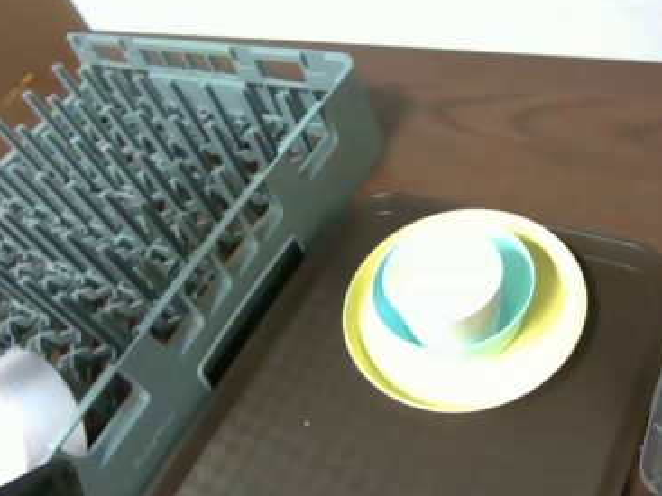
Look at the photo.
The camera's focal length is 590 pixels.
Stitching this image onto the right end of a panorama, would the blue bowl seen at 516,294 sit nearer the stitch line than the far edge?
no
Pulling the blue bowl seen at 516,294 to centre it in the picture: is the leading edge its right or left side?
left
